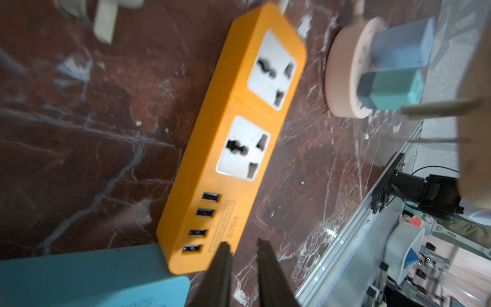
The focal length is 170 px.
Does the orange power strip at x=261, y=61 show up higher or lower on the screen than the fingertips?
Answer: Higher.
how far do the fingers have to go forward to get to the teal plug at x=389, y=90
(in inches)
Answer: 4.4 inches.
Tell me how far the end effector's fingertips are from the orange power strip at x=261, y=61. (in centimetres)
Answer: 10.4 centimetres.
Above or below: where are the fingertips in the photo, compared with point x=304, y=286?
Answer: Above.
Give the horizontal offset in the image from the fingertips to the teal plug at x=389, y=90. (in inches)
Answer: 5.6 inches to the right.
